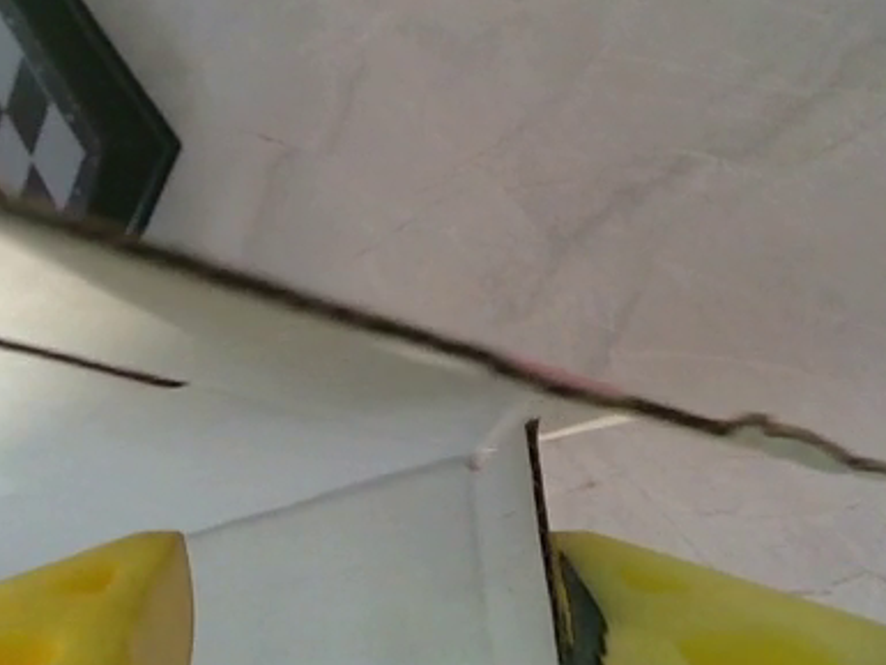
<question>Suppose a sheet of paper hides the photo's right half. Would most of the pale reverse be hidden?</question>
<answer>no</answer>
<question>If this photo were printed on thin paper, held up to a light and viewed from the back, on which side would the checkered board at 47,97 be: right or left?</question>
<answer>right</answer>
